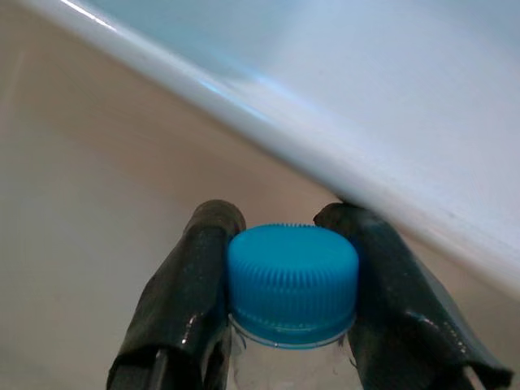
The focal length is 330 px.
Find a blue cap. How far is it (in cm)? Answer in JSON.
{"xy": [293, 274], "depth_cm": 6.1}
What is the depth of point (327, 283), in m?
0.06
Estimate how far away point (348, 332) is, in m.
0.07
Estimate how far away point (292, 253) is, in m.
0.07
